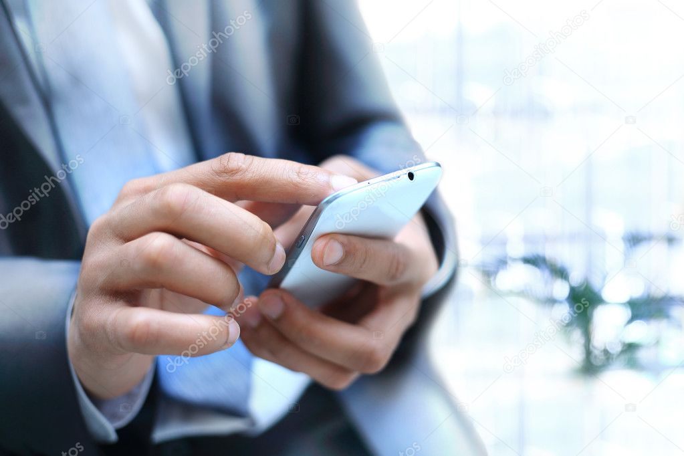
- the smartphone at (355, 218) distance from viewpoint: 28cm.
